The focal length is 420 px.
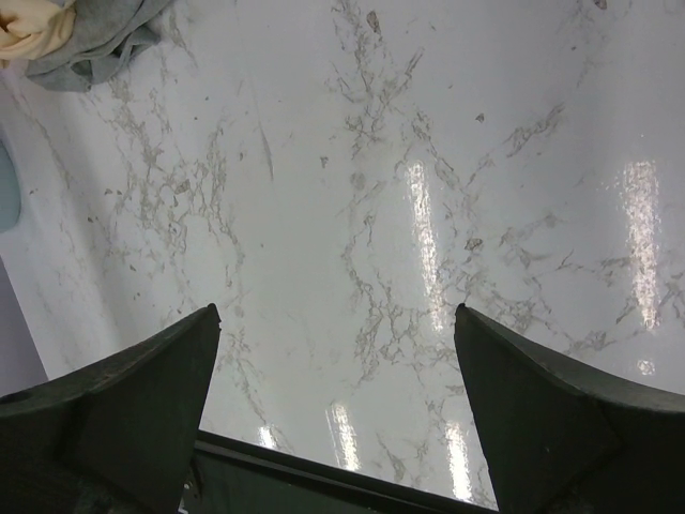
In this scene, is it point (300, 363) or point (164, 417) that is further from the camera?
point (300, 363)

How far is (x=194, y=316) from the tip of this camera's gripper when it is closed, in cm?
4.7

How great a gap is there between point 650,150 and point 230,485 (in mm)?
552

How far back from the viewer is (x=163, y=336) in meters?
0.114

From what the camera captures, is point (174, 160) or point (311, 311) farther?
point (174, 160)

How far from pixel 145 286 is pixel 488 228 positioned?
1.303ft

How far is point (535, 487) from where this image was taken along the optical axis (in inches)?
3.50

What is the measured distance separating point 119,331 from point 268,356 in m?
0.259

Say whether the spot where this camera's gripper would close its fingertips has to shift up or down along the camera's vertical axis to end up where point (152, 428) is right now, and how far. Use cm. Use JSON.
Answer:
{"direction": "down", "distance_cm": 1.9}

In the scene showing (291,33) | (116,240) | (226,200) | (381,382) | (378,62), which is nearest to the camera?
(378,62)

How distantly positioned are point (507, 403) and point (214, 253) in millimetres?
358

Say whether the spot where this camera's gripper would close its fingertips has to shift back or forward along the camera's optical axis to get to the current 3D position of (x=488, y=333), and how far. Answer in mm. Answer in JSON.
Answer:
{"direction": "back", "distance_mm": 33}

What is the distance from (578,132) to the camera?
237 mm

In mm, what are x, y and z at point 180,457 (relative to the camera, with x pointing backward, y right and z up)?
(-114, -44, -55)

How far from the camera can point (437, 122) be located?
274 millimetres

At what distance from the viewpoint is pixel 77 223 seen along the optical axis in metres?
0.526

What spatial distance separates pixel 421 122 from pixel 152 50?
0.265 meters

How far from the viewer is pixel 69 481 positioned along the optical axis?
0.068 metres

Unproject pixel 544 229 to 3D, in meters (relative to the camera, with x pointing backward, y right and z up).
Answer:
(-0.261, 0.128, 0.018)

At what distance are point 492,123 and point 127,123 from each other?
14.07 inches

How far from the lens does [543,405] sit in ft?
0.278

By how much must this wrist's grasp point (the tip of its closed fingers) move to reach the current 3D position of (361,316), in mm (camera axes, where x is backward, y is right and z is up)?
(-202, 19, -28)

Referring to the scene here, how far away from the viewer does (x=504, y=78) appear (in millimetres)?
247

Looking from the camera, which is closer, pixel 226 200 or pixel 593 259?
pixel 593 259

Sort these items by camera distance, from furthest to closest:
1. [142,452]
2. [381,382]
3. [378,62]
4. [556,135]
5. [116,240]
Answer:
[116,240], [381,382], [378,62], [556,135], [142,452]

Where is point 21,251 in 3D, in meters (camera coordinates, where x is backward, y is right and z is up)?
(-0.627, -0.483, 0.011)

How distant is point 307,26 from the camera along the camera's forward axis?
0.298m
